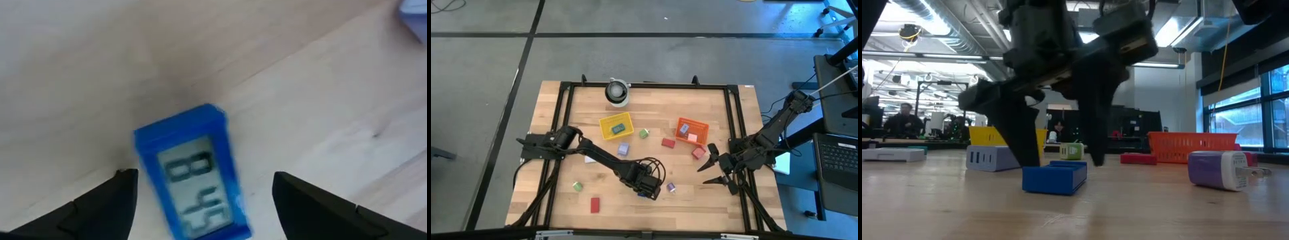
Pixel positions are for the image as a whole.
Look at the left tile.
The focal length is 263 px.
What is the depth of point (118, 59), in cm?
9.5
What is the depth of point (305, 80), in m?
0.118
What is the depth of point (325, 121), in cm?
12.9
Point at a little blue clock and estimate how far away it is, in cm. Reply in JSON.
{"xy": [194, 180], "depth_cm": 10.9}
